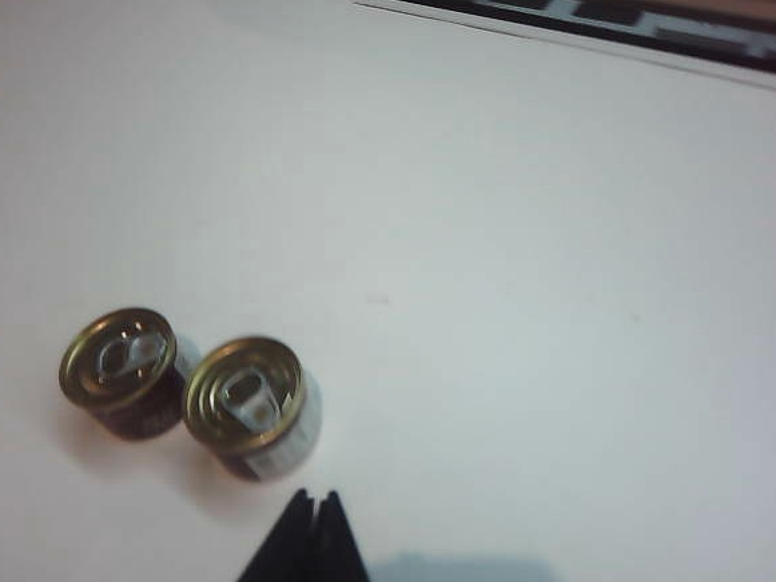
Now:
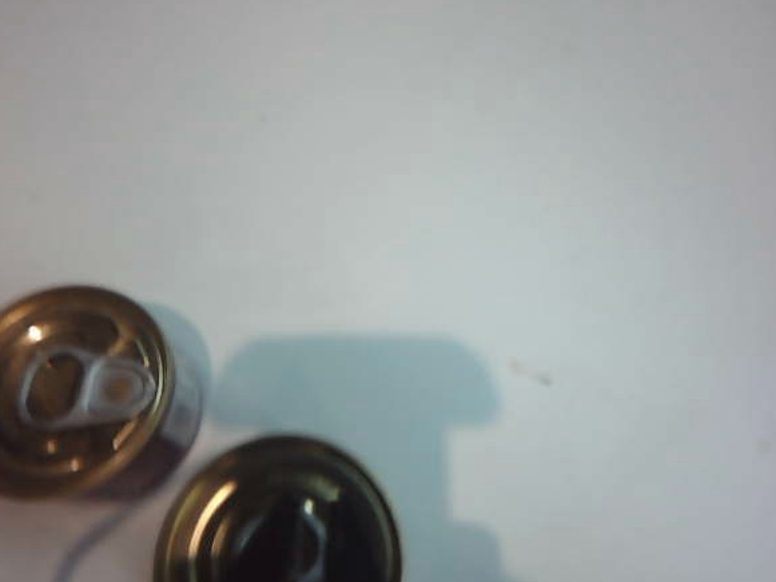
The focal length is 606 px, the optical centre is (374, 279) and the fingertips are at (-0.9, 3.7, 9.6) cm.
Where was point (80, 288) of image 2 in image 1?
[123, 312]
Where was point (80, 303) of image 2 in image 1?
[124, 318]
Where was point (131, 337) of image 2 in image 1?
[152, 327]
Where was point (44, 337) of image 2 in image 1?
[109, 336]
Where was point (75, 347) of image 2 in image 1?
[124, 338]
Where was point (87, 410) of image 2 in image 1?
[134, 360]
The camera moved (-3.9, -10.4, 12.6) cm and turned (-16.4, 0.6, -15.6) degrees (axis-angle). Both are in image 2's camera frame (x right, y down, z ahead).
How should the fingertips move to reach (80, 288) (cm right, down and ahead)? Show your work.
Match in image 1: (123, 312)
Lens distortion: small
With the camera's turn undone = (123, 312) rotated by (16.4, -0.6, 15.6) degrees = (129, 64)
Shift in y = 64 − 288 = -224 px
Pixels from centre = 64 − 279 = -215 px
Depth = (focal length × move down − pixels from centre × move ahead) / shift = (606 × (-10.4) − (-215) × 12.6) / (-224) = (-6302.4 − (-2709)) / (-224) = -3593.4 / (-224) = 16.0 cm
Right of the camera = (x − centre x) × depth / focal length = (80 − 374) × 16.0 / 606 = -7.8 cm
Down from the camera = (y − centre y) × depth / focal length = (288 − 279) × 16.0 / 606 = 0.2 cm
From the fingertips = (right, down, depth) − fingertips = (-7.8, 0.2, 16.0) − (-0.9, 3.7, 9.6) = (-6.9, -3.5, 6.4) cm
Is that point where the fingertips would close? no
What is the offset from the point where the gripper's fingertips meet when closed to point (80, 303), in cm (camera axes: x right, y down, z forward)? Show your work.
Match in image 1: (124, 318)
Lens distortion: small
With the camera's turn undone = (124, 318) rotated by (16.4, -0.6, 15.6) degrees = (129, 70)
Shift in y = 70 − 303 = -233 px
Pixels from centre = 70 − 279 = -209 px
Depth = (focal length × move down − pixels from centre × move ahead) / shift = (606 × (-10.4) − (-209) × 12.6) / (-233) = (-6302.4 − (-2633.4)) / (-233) = -3669 / (-233) = 15.7 cm
Right of the camera = (x − centre x) × depth / focal length = (80 − 374) × 15.7 / 606 = -7.6 cm
Down from the camera = (y − centre y) × depth / focal length = (303 − 279) × 15.7 / 606 = 0.6 cm
From the fingertips = (right, down, depth) − fingertips = (-7.6, 0.6, 15.7) − (-0.9, 3.7, 9.6) = (-6.7, -3.1, 6.1) cm
Is that point where the fingertips would close? no
